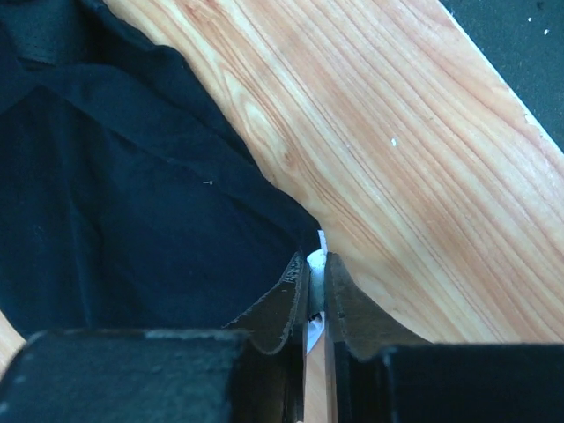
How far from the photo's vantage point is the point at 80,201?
18.8cm

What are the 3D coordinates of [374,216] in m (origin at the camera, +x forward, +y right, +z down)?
(0.141, 0.035, 0.002)

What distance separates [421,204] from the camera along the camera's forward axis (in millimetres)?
132

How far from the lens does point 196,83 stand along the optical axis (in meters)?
0.16

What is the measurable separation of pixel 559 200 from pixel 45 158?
0.21 m

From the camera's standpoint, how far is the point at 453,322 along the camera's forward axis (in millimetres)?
137

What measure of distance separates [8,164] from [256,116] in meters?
0.13

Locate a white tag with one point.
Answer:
(313, 333)

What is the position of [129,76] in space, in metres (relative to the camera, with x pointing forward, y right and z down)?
(0.158, -0.060, -0.054)

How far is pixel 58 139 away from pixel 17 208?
4.6 centimetres

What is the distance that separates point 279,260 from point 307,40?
0.278 feet

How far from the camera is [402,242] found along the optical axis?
13.9cm

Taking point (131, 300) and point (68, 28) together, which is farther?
point (131, 300)

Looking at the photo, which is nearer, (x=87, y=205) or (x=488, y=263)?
(x=488, y=263)

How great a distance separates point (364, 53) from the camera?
0.420 feet

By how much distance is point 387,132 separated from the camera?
5.16 inches

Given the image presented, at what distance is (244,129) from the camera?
15.6cm

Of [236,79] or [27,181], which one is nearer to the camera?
[236,79]
